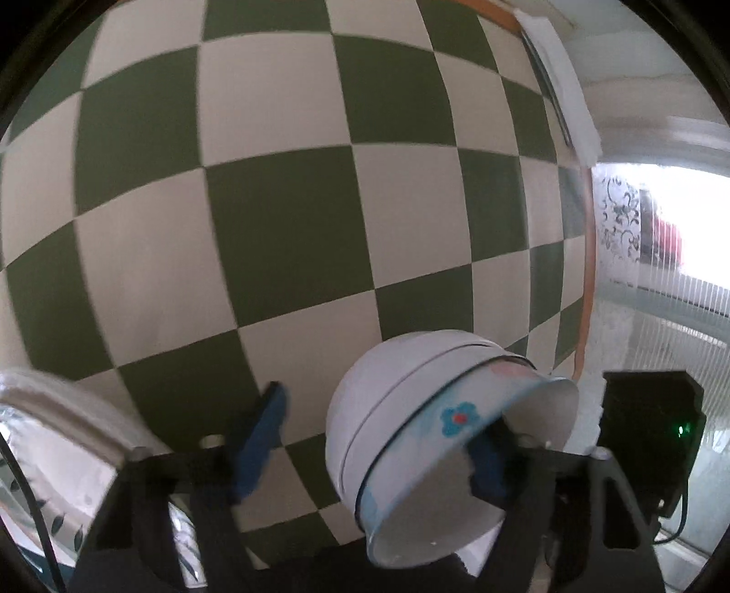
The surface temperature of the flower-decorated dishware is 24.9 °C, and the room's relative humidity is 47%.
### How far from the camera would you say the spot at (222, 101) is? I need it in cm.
around 10.0 cm

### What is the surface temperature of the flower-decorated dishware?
Its surface temperature is 24.9 °C.

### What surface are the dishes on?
They are on a table surface with a green and off-white checked pattern.

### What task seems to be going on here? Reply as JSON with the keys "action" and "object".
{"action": "handling with a gripper", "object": "white bowl-like dishware with a flower design"}

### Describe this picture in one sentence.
A dark gripper is at a tilted piece of white dishware with a flower design, with another white dish at the lower left and a bright window off to the right.

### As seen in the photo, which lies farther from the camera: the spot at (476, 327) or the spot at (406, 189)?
the spot at (476, 327)

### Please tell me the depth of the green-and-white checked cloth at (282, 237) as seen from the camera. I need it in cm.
around 13.6 cm

